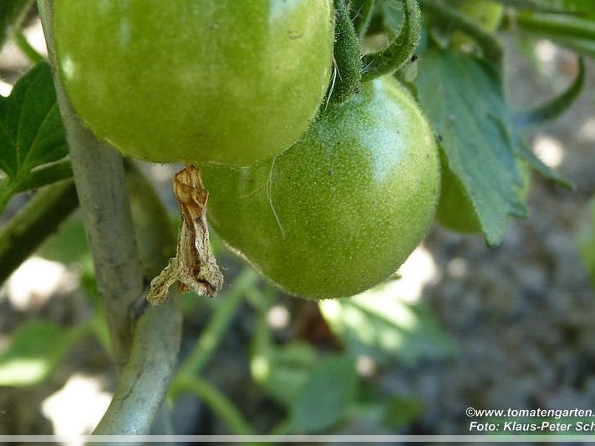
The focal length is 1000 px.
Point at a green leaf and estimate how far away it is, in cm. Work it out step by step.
Pixel: (473, 133)
Endpoints: (443, 49), (505, 231)
Apparent span = sqrt((505 - 443)**2 + (231 - 49)**2) = 192 px
Physical span ~ 4.1 cm
Depth = focal length * physical span / apparent span = 1000 * 4.1 / 192 = 21.4 cm
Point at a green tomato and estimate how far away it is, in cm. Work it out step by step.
Pixel: (334, 197)
Endpoints: (244, 255), (431, 135)
Apparent span = sqrt((431 - 244)**2 + (255 - 135)**2) = 222 px
Physical span ~ 3.7 cm
Depth = focal length * physical span / apparent span = 1000 * 3.7 / 222 = 16.7 cm
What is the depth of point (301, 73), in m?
0.130
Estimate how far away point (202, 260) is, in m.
0.146
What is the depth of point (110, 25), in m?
0.125
